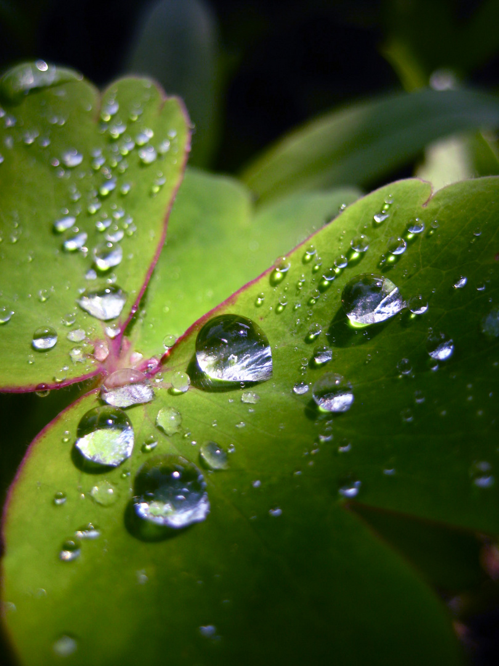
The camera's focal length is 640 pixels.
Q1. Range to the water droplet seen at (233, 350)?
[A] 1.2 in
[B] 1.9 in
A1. [A] 1.2 in

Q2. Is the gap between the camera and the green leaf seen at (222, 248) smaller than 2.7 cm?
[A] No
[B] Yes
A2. [A] No

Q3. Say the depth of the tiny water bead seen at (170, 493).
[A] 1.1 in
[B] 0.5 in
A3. [A] 1.1 in

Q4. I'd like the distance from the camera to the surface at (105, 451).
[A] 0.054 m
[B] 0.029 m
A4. [B] 0.029 m

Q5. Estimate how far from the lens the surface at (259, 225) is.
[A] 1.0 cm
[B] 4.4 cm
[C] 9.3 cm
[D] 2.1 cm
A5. [B] 4.4 cm

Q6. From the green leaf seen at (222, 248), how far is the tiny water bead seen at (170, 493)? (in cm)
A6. 1.8 cm.

